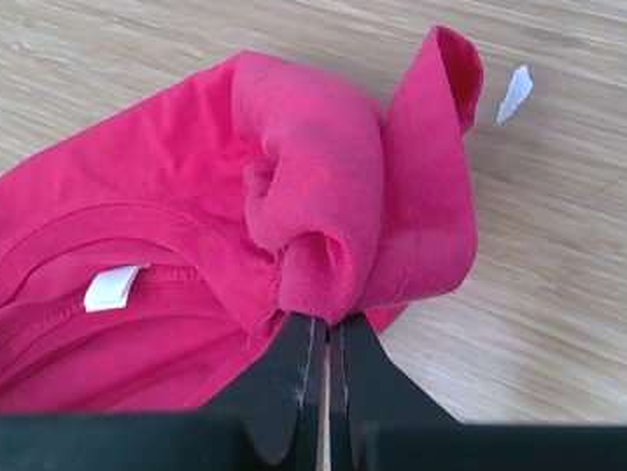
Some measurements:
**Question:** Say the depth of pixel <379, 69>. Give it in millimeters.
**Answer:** 336 mm

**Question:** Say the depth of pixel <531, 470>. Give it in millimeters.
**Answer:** 33 mm

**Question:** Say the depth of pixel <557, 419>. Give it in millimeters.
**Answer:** 285 mm

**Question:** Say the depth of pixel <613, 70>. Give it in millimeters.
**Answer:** 297 mm

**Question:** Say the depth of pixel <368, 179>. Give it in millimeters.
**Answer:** 156 mm

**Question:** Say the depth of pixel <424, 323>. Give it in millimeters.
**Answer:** 310 mm

